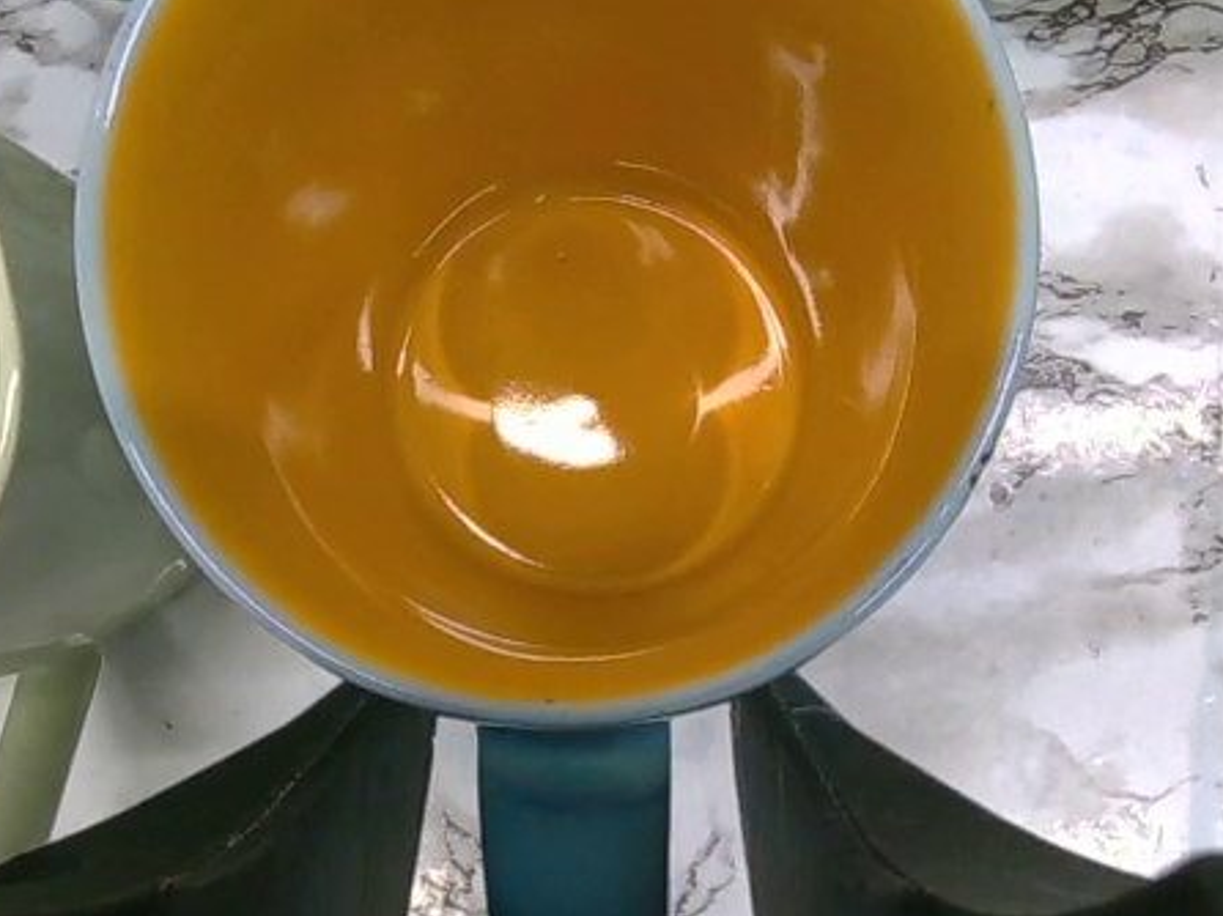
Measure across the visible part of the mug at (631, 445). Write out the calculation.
Real size ≈ 7.4 cm
Opposite edges: (122, 445), (988, 445)
Apparent size = 988 − 122 = 866 px
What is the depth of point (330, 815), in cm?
9.7
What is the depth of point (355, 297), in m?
0.12
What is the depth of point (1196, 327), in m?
0.21
